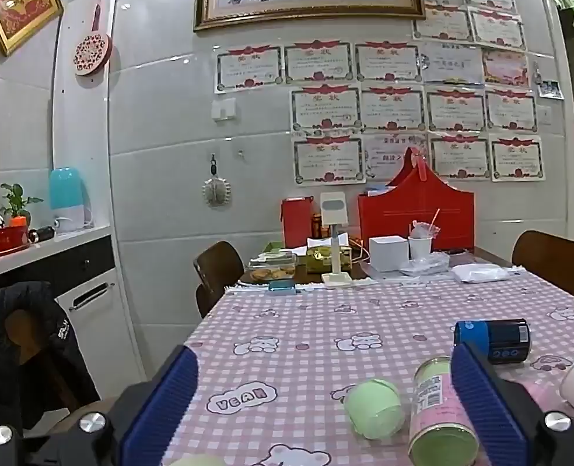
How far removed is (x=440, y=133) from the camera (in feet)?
4.348

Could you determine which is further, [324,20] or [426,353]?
[324,20]

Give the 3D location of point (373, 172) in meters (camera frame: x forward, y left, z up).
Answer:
(1.379, -0.336, 0.243)

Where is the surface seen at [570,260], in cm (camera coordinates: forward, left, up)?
(79.3, -80.6, -7.0)

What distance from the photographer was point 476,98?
4.215 feet

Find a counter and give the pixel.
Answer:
(11, 264)

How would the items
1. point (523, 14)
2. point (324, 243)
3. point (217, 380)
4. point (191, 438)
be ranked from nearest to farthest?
1. point (191, 438)
2. point (217, 380)
3. point (324, 243)
4. point (523, 14)

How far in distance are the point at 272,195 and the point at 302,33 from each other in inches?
27.24

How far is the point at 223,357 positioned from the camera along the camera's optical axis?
0.568 m

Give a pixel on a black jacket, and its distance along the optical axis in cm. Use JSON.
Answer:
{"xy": [23, 345], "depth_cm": 75.3}

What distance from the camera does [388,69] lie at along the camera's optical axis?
1309 mm

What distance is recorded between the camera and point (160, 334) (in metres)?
1.578

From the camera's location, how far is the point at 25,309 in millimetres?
793

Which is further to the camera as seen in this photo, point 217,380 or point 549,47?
point 549,47

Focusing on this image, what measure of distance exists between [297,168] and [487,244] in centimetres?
86.6

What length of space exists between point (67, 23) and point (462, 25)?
1901 mm

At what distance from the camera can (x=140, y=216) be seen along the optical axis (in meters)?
1.500

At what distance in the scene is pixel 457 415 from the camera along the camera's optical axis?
0.873 feet

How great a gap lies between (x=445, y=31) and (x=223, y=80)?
96.3 cm
